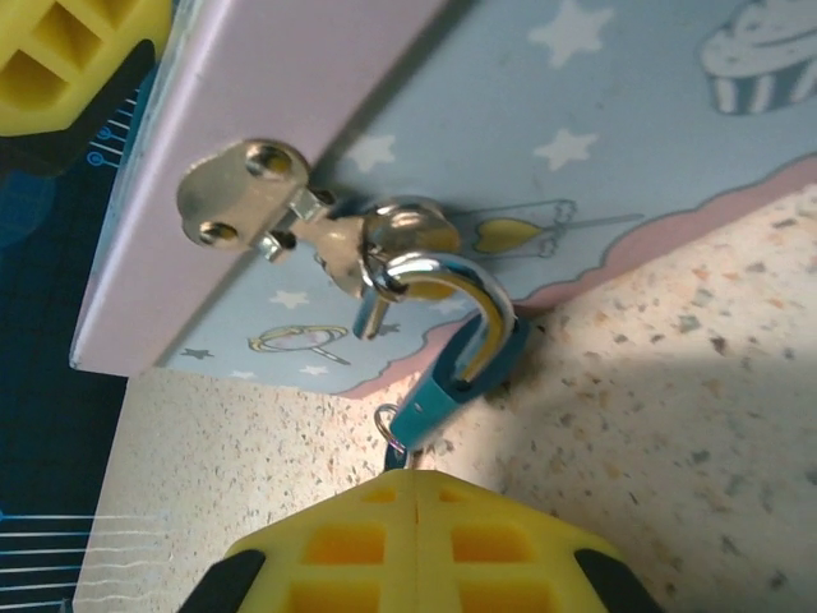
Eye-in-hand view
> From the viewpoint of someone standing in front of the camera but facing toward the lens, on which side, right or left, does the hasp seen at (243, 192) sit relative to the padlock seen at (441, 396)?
right
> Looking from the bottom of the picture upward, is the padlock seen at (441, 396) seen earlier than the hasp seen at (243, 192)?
yes
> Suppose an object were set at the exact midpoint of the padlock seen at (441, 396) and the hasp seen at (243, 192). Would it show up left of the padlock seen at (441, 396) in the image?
yes
